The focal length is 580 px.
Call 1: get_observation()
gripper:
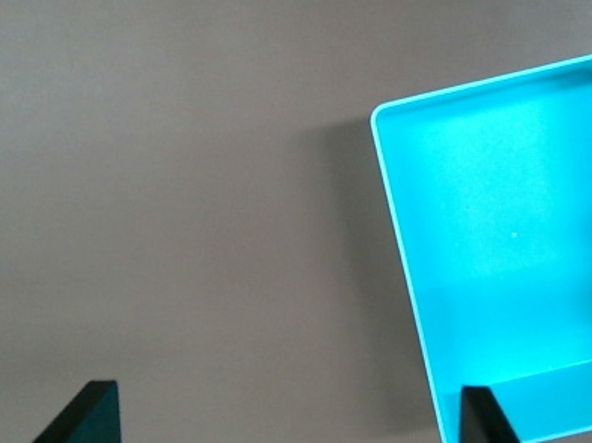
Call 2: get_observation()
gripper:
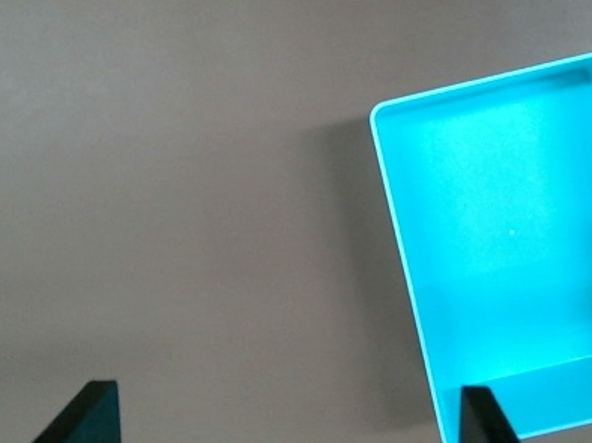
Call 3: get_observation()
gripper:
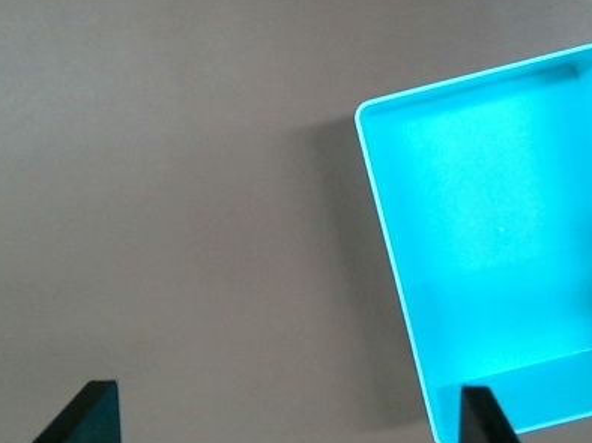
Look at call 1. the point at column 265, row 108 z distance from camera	0.57m
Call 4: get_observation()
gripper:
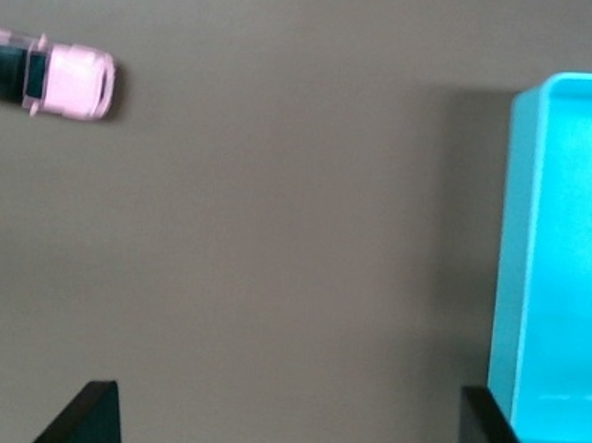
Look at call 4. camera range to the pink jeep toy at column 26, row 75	0.44m
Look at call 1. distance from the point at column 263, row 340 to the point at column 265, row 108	0.24m
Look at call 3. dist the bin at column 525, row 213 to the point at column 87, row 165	0.45m
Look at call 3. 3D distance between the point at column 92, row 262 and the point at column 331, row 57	0.32m
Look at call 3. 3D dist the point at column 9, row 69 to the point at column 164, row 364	0.34m
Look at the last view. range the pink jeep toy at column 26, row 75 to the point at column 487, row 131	0.36m
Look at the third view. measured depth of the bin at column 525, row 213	0.58m
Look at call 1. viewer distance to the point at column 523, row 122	0.55m
